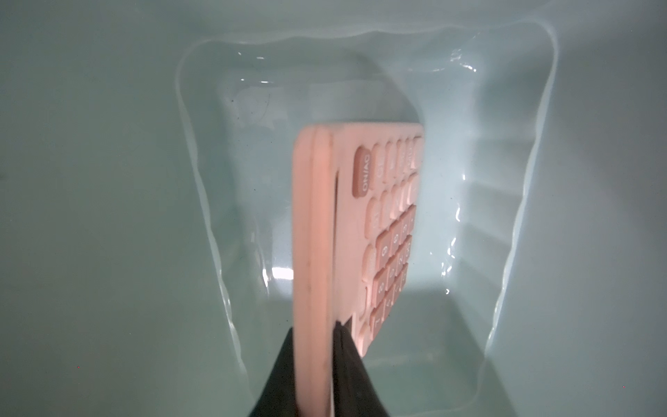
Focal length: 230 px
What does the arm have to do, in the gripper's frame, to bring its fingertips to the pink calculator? right: 1.1 cm, up: 6.6 cm and forward: 0.9 cm
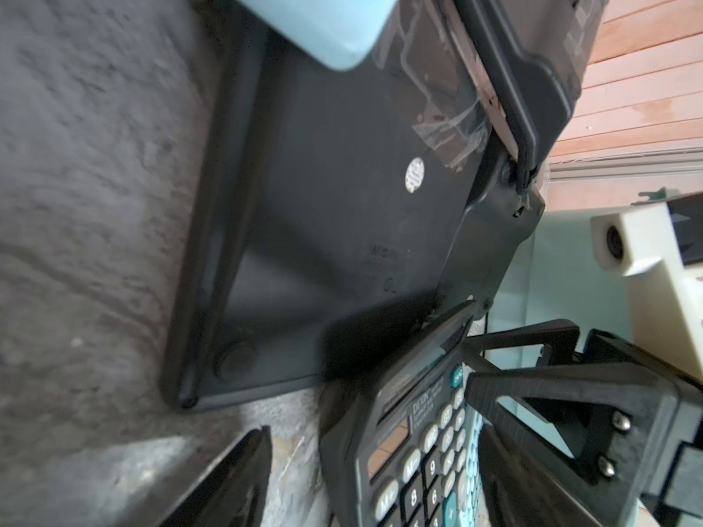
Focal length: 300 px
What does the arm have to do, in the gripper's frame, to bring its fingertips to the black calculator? right: 0.9 cm, down: 2.9 cm and forward: 1.9 cm
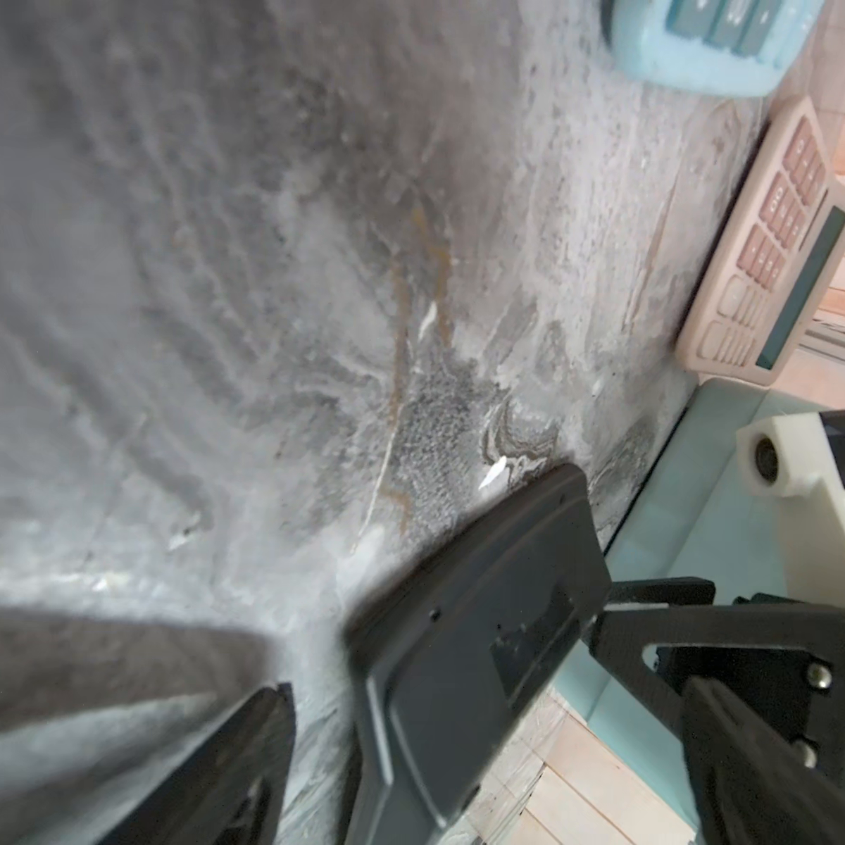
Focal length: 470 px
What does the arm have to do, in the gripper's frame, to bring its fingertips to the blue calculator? right: 5.5 cm, up: 11.3 cm and forward: 7.5 cm
